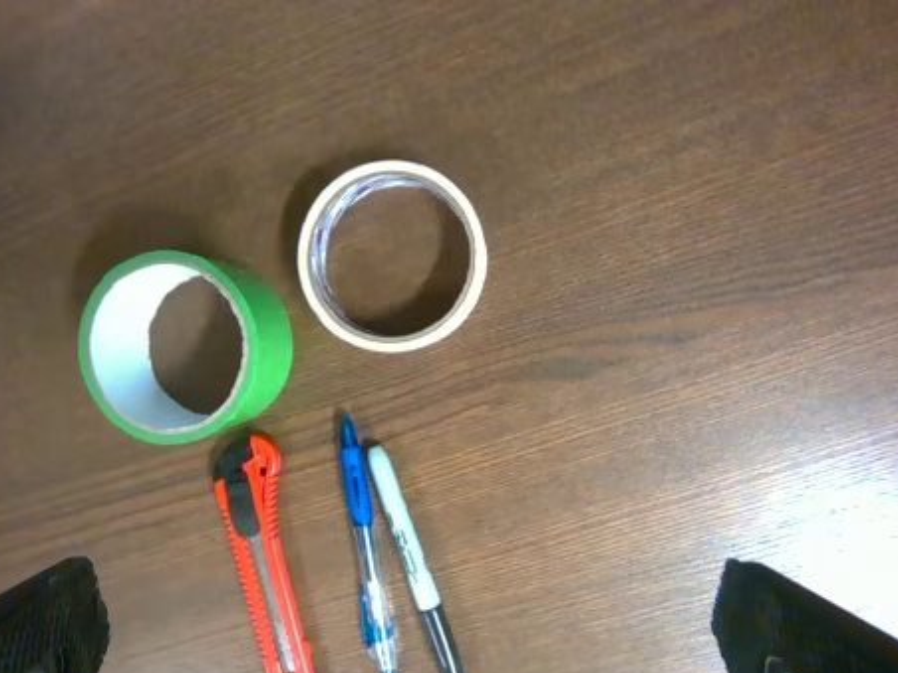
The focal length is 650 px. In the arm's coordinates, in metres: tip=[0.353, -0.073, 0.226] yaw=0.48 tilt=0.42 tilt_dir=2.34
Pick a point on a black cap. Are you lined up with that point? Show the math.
Black cap: at (444, 650)
Where the gripper would land: (476, 409)
Gap right in the picture ≈ -0.016 m
Gap up in the picture ≈ -0.124 m
Picture right, in the arm's axes = (cos(yaw), sin(yaw)) = (cos(0.48), sin(0.48)) = (0.887, 0.462)
Picture up, in the arm's axes = (-sin(yaw), cos(yaw)) = (-0.462, 0.887)
Move = gap right × picture right + gap up × picture up = -0.016 × (0.887, 0.462) + (-0.124) × (-0.462, 0.887) = (0.043, -0.117) m
New position = tip + move = (0.353, -0.073) + (0.043, -0.117) = (0.396, -0.190) m
Distance to move = √(0.043² + (-0.117)²) = 0.125 m
Lined up (within 0.02 m)? 0.125 ≥ 0.02, so no
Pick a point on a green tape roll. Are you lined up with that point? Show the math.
Green tape roll: at (185, 344)
Where the gripper would land: (476, 409)
Gap right in the picture ≈ -0.157 m
Gap up in the picture ≈ 0.032 m
Picture right, in the arm's axes = (cos(yaw), sin(yaw)) = (cos(0.48), sin(0.48)) = (0.887, 0.462)
Picture up, in the arm's axes = (-sin(yaw), cos(yaw)) = (-0.462, 0.887)
Move = gap right × picture right + gap up × picture up = -0.157 × (0.887, 0.462) + 0.032 × (-0.462, 0.887) = (-0.154, -0.044) m
New position = tip + move = (0.353, -0.073) + (-0.154, -0.044) = (0.199, -0.117) m
Distance to move = √((-0.154)² + (-0.044)²) = 0.160 m
Lined up (within 0.02 m)? 0.160 ≥ 0.02, so no
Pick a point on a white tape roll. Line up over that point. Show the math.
White tape roll: at (392, 255)
Where the gripper would land: (476, 409)
Gap right in the picture ≈ -0.043 m
Gap up in the picture ≈ 0.079 m
Picture right, in the arm's axes = (cos(yaw), sin(yaw)) = (cos(0.48), sin(0.48)) = (0.887, 0.462)
Picture up, in the arm's axes = (-sin(yaw), cos(yaw)) = (-0.462, 0.887)
Move = gap right × picture right + gap up × picture up = -0.043 × (0.887, 0.462) + 0.079 × (-0.462, 0.887) = (-0.075, 0.050) m
New position = tip + move = (0.353, -0.073) + (-0.075, 0.050) = (0.278, -0.023) m
Distance to move = √((-0.075)² + 0.050²) = 0.090 m
Lined up to begin with (within 0.02 m)? 0.090 ≥ 0.02, so no
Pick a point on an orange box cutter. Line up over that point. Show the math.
Orange box cutter: at (267, 572)
Where the gripper would land: (476, 409)
Gap right in the picture ≈ -0.111 m
Gap up in the picture ≈ -0.090 m
Picture right, in the arm's axes = (cos(yaw), sin(yaw)) = (cos(0.48), sin(0.48)) = (0.887, 0.462)
Picture up, in the arm's axes = (-sin(yaw), cos(yaw)) = (-0.462, 0.887)
Move = gap right × picture right + gap up × picture up = -0.111 × (0.887, 0.462) + (-0.090) × (-0.462, 0.887) = (-0.057, -0.131) m
New position = tip + move = (0.353, -0.073) + (-0.057, -0.131) = (0.296, -0.204) m
Distance to move = √((-0.057)² + (-0.131)²) = 0.143 m
Lined up to begin with (within 0.02 m)? 0.143 ≥ 0.02, so no
